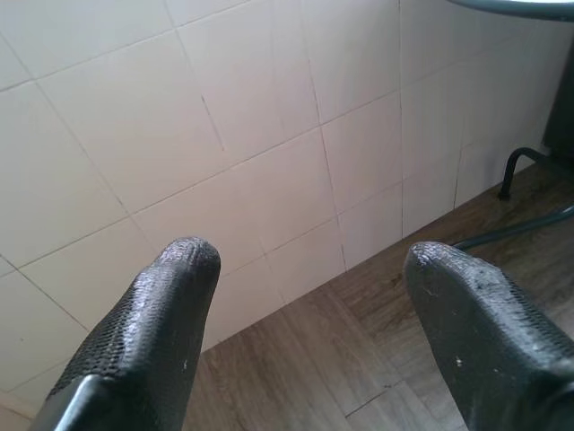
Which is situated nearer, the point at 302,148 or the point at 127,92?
the point at 127,92

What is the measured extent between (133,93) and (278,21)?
24.2 centimetres

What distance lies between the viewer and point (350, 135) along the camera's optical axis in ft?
2.47

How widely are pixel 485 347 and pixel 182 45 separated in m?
0.55

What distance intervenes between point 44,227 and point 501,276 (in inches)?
25.76

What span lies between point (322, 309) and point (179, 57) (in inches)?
27.59

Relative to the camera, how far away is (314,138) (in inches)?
28.12

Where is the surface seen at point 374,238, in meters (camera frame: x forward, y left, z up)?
(1.010, -0.239, -0.058)

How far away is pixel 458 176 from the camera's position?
102.9cm

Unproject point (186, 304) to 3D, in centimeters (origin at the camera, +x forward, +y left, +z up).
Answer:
(7.6, 2.1, -1.8)

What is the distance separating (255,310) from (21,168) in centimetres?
60.1

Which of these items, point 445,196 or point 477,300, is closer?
point 477,300

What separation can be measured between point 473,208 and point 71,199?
1072 millimetres

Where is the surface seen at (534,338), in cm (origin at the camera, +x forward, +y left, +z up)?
(6.0, -4.1, -2.0)

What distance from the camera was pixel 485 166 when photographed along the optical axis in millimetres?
1066

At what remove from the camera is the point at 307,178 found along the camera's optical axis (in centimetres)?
76.6

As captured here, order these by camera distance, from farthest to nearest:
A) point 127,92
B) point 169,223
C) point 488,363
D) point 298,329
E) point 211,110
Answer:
point 298,329
point 169,223
point 211,110
point 127,92
point 488,363

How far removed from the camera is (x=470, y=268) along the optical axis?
79 millimetres

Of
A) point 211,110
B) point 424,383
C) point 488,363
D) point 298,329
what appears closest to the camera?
point 488,363

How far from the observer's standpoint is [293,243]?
0.86m

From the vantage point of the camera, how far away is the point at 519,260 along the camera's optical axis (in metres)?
0.94

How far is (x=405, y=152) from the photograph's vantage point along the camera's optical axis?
865 mm

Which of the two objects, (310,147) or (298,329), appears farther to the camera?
(298,329)
